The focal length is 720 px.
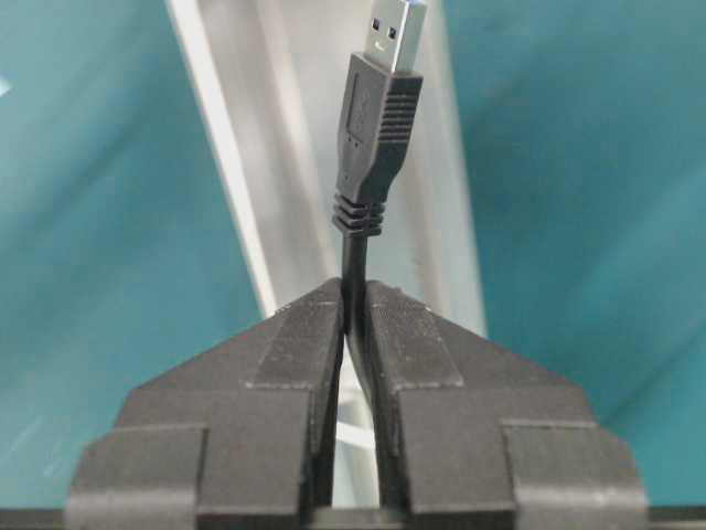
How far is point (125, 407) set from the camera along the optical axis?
8.7 centimetres

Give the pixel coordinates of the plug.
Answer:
(378,110)

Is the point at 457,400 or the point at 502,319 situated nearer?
the point at 457,400

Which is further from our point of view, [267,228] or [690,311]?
[690,311]

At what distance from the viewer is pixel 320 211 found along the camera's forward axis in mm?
200

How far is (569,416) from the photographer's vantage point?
0.084 meters

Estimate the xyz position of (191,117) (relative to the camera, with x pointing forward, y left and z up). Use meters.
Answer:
(0.191, 0.042, 0.042)

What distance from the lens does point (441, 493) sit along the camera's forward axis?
0.254 feet

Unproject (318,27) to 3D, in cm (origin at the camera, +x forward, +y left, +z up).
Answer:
(18.3, 0.8, 6.3)

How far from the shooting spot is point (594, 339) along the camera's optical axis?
253mm

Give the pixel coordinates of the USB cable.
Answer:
(355,260)

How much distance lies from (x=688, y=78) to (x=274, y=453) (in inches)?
7.96

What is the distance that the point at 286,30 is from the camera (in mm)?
182

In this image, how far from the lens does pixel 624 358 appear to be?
10.21 inches

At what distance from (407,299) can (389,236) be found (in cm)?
7.2

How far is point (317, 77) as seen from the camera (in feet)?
0.612

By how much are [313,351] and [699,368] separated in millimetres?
211

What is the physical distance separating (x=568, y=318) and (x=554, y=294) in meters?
0.012

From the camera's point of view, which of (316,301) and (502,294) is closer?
(316,301)
